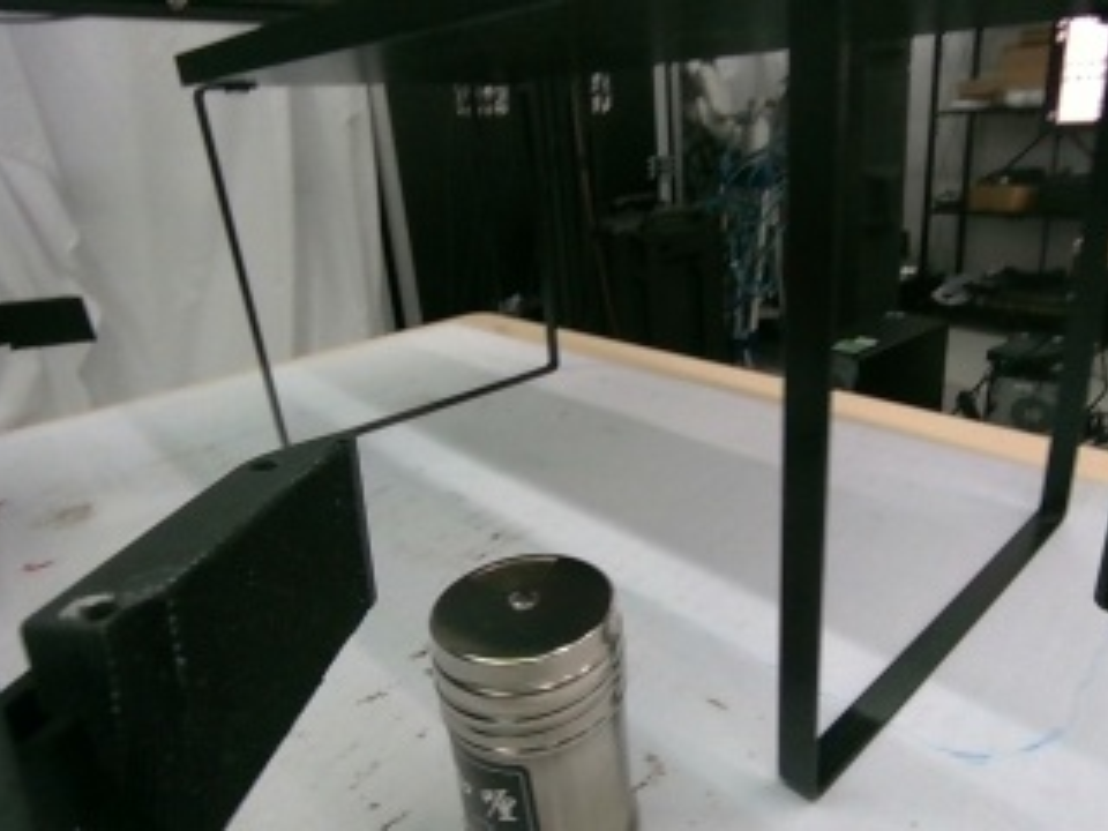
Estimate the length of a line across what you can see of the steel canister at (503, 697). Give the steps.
True size ≈ 3.8 cm
Edge pixels: (439, 702), (622, 688)
Size in the image = √((622 - 439)² + (702 - 688)²) = 184 px
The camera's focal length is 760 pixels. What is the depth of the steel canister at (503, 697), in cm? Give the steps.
Depth = focal length × true size / size in the image = 760 × 3.8 / 184 = 15.7 cm
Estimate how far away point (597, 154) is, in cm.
233.2
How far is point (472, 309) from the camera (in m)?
2.192
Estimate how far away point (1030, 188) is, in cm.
270.2
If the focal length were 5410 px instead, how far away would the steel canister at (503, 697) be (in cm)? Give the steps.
Depth = focal length × true size / size in the image = 5410 × 3.8 / 184 = 111.7 cm
